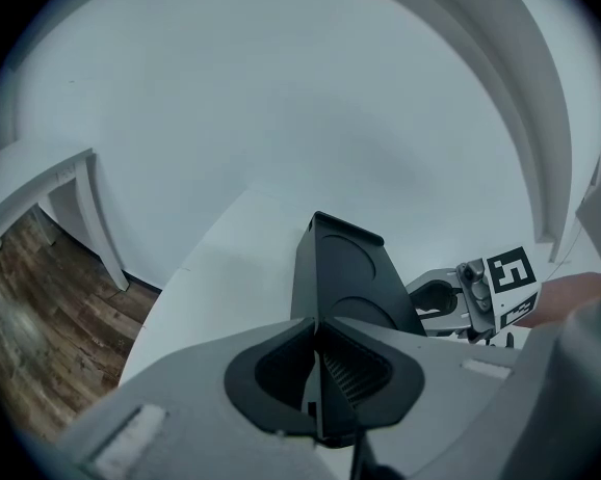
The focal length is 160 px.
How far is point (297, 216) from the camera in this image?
1.186 ft

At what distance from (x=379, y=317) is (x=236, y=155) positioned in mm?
399

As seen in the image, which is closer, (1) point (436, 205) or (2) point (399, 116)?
(2) point (399, 116)

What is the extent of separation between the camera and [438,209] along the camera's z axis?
357 mm

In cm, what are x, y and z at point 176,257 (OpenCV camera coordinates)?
(-43.7, 5.8, 47.8)

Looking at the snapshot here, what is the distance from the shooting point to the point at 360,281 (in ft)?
0.504

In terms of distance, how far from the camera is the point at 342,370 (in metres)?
0.073

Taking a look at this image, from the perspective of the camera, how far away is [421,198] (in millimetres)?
347

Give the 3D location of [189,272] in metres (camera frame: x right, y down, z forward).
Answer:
(-0.128, 0.037, 0.161)

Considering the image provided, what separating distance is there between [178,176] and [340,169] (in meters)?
0.416

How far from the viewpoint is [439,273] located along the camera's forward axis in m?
0.185

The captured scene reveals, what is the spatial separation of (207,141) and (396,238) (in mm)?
571

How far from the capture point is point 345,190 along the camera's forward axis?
361mm

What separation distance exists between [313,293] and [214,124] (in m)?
0.395

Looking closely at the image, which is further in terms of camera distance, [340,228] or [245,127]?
[245,127]

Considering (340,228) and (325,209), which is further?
(325,209)

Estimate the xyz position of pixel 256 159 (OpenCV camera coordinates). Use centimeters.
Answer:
(-10.2, -18.2, 33.0)

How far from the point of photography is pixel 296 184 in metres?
0.361

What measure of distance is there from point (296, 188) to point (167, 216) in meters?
0.419

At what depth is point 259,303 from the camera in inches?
6.66

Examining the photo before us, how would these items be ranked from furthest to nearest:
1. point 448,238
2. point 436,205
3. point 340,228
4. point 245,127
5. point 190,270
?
point 448,238, point 436,205, point 245,127, point 340,228, point 190,270

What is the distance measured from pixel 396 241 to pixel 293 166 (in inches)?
14.65

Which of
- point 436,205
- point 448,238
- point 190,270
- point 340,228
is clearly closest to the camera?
point 190,270
